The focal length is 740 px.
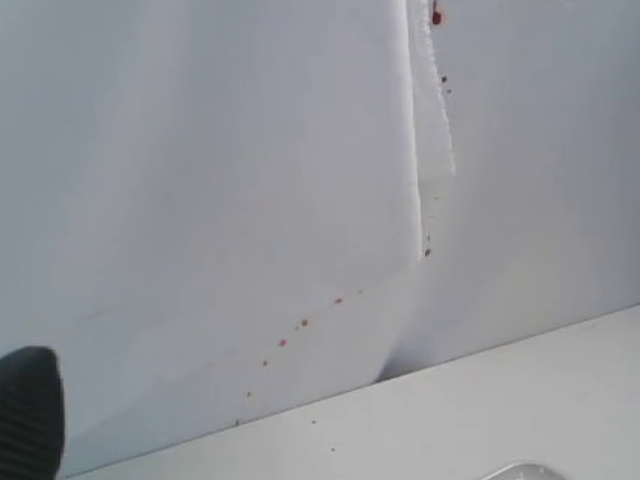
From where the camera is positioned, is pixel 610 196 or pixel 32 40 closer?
pixel 32 40

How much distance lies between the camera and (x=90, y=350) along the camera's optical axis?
23.55 inches

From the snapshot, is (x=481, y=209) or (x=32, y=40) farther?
(x=481, y=209)

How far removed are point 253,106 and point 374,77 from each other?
109 mm

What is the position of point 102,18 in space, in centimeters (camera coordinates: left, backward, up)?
(15.1, -52.7, 15.4)

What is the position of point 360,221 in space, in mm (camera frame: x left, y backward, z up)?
(-37, -669, 16)

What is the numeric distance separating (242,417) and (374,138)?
278 mm

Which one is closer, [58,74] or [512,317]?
[58,74]

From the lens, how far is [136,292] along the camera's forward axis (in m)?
0.599

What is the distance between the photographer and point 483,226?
741 mm

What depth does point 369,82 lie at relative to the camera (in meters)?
0.623

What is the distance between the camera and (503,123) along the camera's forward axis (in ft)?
2.328

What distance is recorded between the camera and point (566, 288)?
32.42 inches

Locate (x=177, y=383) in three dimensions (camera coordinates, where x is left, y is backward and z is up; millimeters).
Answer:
(120, -643, -122)

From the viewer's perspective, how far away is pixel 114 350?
23.89 inches

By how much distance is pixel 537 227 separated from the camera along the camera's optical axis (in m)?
0.775

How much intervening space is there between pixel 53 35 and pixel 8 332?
218mm

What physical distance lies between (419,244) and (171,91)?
0.279 metres

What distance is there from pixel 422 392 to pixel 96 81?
428mm

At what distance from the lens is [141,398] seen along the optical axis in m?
0.632

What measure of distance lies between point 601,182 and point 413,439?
13.74 inches
